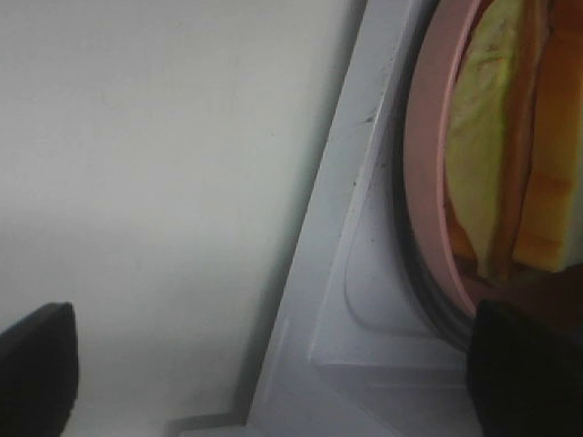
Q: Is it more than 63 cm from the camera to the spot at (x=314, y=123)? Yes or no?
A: No.
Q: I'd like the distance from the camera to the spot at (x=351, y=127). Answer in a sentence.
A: It's 25.5 cm away.
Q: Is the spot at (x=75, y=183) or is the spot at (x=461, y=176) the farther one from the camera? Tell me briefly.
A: The spot at (x=461, y=176), I'd say.
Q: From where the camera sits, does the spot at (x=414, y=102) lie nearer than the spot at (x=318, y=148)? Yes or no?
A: Yes.
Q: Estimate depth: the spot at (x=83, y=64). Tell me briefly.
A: About 21.8 cm from the camera.
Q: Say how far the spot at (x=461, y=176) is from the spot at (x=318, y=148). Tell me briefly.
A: Around 7.1 cm.
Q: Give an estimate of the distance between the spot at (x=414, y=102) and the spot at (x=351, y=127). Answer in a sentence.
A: I get 3.1 cm.
